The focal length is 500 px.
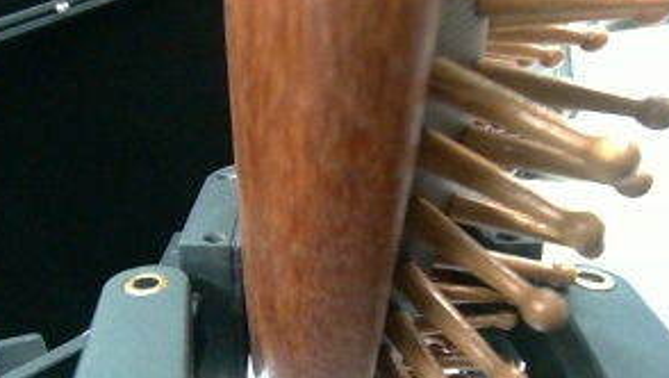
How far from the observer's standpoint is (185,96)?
1228 millimetres

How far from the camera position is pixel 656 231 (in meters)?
0.402

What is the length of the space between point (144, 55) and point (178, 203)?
0.372m

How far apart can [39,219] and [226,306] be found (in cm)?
118.8

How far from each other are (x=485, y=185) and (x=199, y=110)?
1.266m

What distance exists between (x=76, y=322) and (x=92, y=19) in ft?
2.327

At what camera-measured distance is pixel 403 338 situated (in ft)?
0.242

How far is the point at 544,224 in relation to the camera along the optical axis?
62mm

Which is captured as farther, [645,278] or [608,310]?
[645,278]

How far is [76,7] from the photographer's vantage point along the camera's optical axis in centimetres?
101.9

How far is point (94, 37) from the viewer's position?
3.500 feet

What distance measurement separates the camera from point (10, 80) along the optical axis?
3.226ft

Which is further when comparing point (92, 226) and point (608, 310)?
point (92, 226)

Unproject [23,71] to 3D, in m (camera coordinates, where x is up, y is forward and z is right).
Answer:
(0.244, 0.995, -0.644)

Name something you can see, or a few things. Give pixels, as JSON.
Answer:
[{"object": "brush", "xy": [333, 169]}]

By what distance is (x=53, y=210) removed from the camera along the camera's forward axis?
42.82 inches

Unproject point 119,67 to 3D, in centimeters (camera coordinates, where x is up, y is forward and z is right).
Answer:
(27.9, 111.6, -49.3)

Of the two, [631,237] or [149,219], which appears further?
[149,219]
